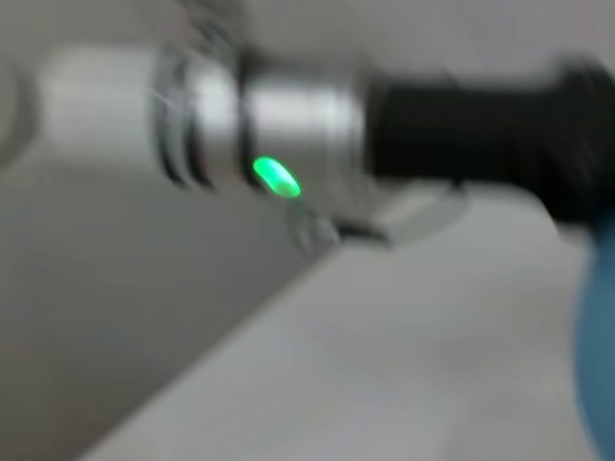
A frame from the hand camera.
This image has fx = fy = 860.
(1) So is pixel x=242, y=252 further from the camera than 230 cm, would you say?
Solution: No.
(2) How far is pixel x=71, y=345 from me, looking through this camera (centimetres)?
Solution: Roughly 127 cm.
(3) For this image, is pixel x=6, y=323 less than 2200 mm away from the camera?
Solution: Yes.
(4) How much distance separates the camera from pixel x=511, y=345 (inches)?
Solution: Approximately 21 in.
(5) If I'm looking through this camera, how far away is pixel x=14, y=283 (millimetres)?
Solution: Roughly 1200 mm from the viewpoint.
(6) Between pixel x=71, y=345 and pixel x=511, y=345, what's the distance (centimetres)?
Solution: I'd say 89 cm.
